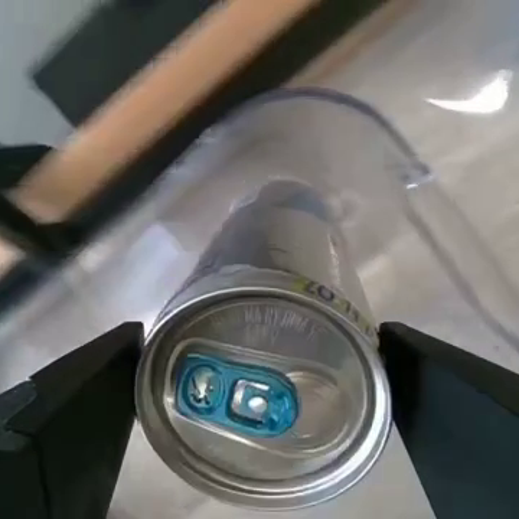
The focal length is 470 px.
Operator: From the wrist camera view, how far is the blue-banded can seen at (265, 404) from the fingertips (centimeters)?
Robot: It's 2.3 cm.
